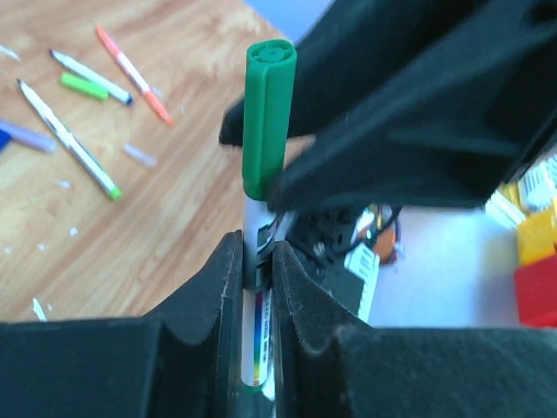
The estimated distance from the green cap at 268,118 to the white pen at 254,220 is 1.3 in.
Seen from the camera, of the spot at 9,31 and the green cap at 268,118 the further one is the spot at 9,31.
Seen from the camera, the white pen at 254,220 lies at a depth of 4.9 in.
The spot at 90,405 lies at a distance from the spot at 28,141 of about 14.0 in.
In this image, the depth of the spot at 90,405 is roughly 1.3 in.
The spot at 184,266 lies at roughly 14.3 in from the camera.
